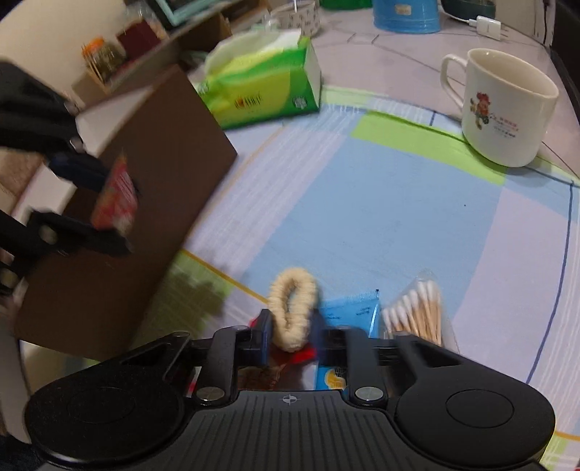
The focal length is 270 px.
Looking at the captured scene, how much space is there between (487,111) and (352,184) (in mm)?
133

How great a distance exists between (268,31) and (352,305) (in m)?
0.32

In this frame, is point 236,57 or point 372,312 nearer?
point 372,312

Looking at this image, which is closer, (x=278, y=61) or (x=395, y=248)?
(x=395, y=248)

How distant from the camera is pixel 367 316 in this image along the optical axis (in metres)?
0.14

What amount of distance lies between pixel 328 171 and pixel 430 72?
22.6 cm

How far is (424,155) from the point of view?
0.673 feet

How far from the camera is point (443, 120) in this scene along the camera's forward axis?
21.6 centimetres

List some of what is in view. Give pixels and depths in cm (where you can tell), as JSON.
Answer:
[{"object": "blue sachet", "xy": [350, 308], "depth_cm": 15.3}, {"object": "cream hair tie", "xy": [292, 313]}]

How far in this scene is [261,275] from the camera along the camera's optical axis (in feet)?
0.67

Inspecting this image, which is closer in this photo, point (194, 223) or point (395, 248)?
point (395, 248)

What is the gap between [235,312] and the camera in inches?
7.77

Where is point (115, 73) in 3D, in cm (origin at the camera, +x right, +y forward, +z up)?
(-64.9, 70.7, 67.7)

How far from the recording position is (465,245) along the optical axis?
0.539 ft

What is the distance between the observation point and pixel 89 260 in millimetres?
162

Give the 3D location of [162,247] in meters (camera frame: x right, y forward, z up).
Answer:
(-0.110, 0.223, 0.004)

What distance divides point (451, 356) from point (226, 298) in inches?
6.61

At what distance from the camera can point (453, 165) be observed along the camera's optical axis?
0.632ft
